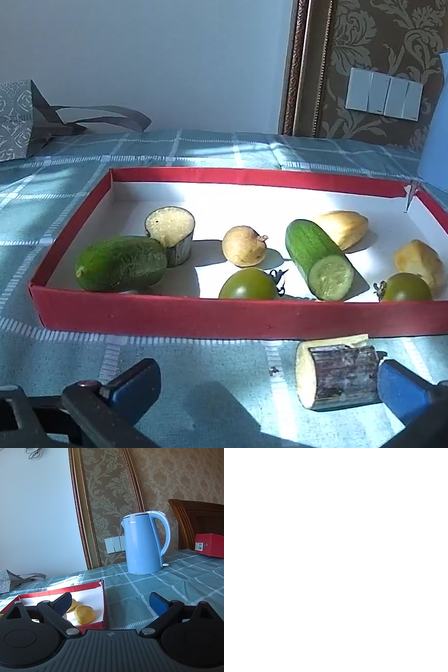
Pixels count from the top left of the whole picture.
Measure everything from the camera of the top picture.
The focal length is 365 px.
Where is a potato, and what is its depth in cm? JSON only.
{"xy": [341, 228], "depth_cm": 28.6}
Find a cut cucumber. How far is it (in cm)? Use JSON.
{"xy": [320, 259], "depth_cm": 23.3}
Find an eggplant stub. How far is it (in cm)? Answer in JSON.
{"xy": [170, 228], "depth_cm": 23.9}
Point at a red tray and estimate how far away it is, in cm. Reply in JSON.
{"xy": [261, 314], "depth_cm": 19.3}
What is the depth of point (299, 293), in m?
0.250
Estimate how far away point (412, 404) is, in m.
0.106
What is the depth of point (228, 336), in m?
0.203
